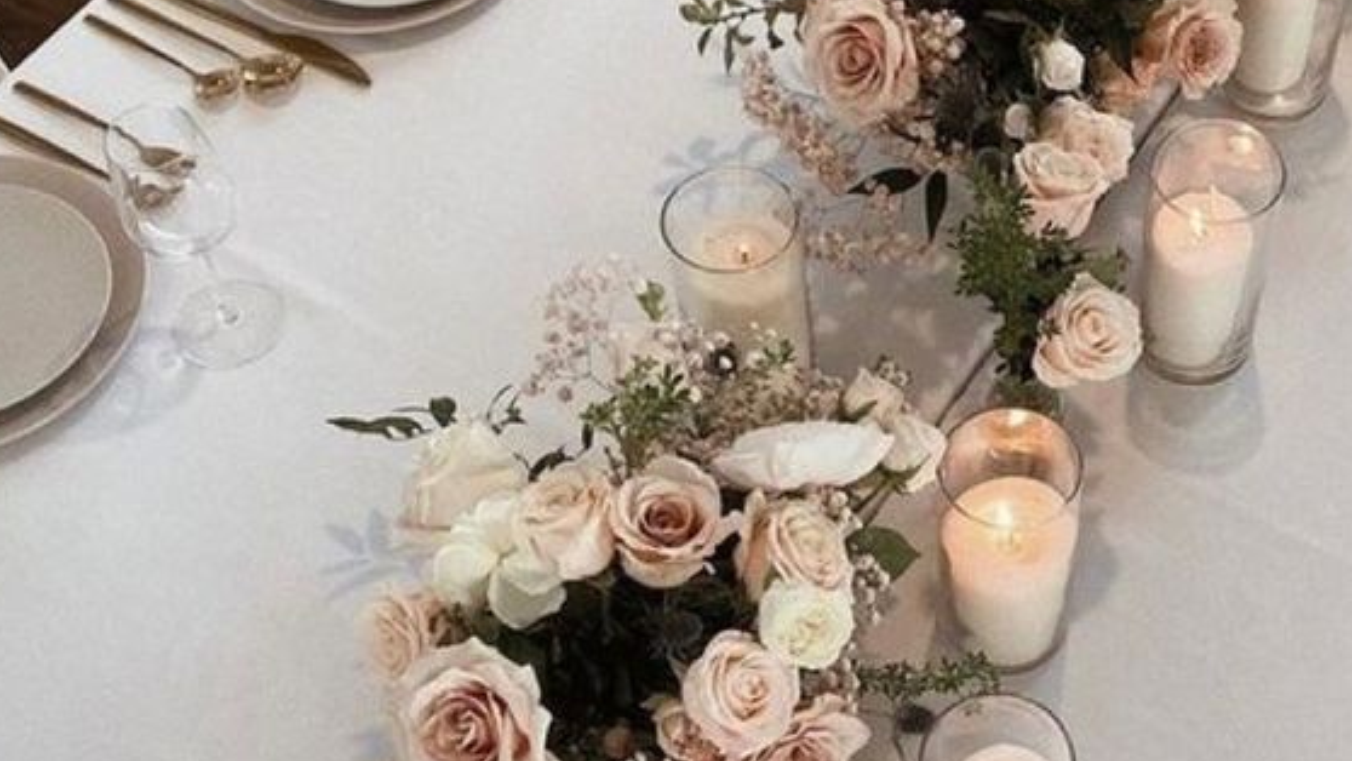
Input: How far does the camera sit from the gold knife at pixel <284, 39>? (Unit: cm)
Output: Somewhere near 211.2cm.
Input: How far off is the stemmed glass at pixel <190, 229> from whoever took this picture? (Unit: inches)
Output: Close to 75.3in.
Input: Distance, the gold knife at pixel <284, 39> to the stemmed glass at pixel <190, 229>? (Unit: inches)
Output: Just about 10.0in.
